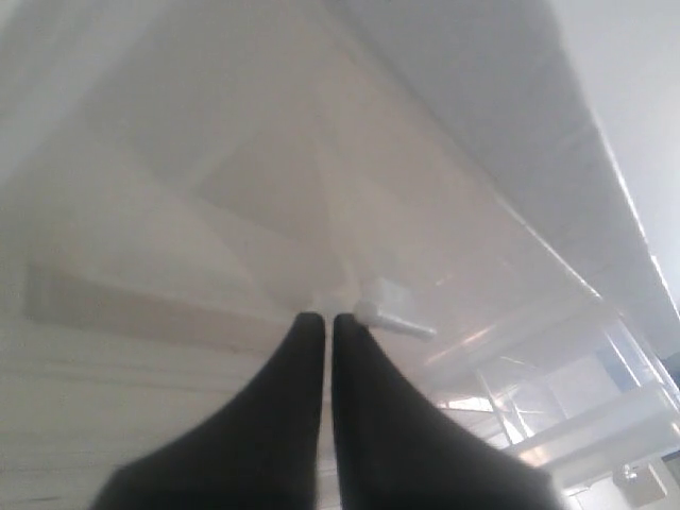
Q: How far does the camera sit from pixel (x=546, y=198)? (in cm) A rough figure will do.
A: 11cm
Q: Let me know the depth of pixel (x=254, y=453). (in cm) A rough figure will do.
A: 6cm
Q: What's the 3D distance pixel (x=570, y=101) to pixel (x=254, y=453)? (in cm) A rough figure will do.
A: 6cm
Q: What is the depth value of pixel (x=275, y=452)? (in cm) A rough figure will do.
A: 6cm
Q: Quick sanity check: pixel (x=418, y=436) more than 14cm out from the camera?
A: nope
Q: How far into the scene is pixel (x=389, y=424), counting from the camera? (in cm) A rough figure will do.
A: 7cm
